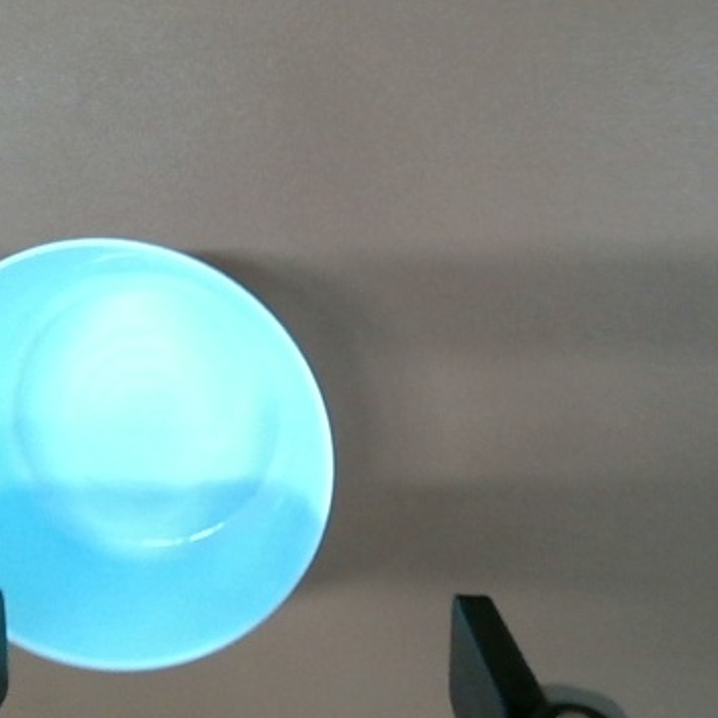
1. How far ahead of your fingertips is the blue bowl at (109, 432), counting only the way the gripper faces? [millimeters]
86 millimeters
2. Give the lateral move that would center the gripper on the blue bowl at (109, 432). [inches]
1.8 inches to the left
